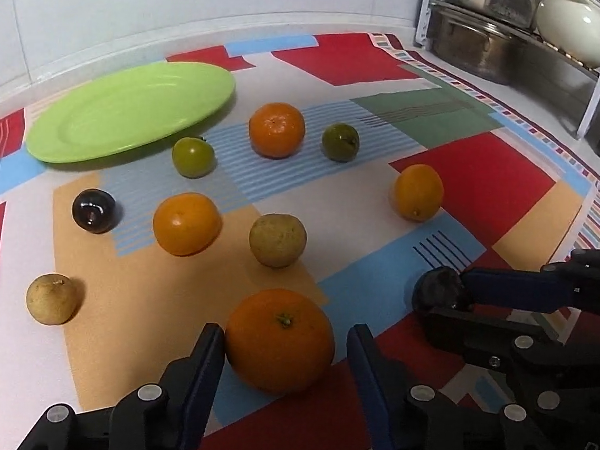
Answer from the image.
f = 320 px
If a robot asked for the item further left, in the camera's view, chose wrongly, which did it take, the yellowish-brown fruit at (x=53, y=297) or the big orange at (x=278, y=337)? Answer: The big orange.
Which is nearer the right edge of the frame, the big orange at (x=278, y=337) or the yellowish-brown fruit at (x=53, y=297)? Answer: The big orange.
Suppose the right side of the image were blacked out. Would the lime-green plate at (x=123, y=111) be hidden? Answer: No.
